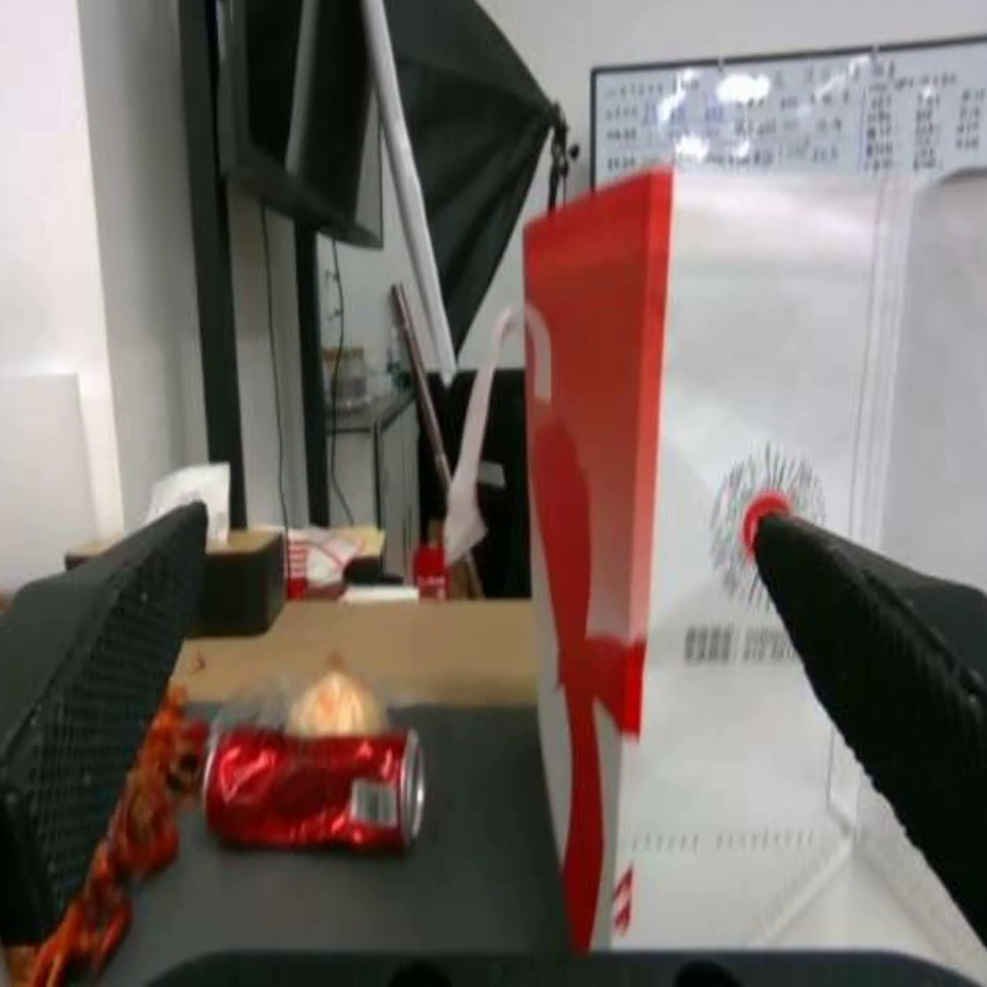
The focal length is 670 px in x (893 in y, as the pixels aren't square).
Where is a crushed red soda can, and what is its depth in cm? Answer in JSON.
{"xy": [280, 790], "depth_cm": 43.5}
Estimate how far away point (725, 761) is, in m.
0.259
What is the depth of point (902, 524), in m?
0.243
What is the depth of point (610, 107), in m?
2.508
